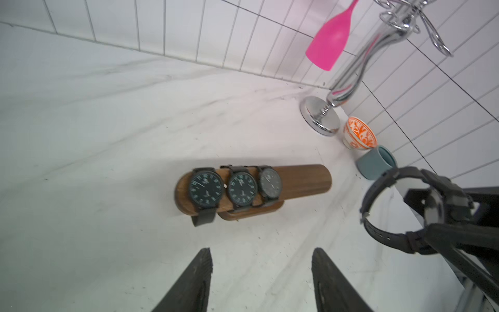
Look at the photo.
Which way should I jog the tool to line it up with the watch at (205, 191), left or right? Tell me briefly. Pretty sure it's left.
Along the approach axis only, how far from the fingertips to the watch at (205, 191)? Tell me briefly. The watch at (205, 191): 0.090m.
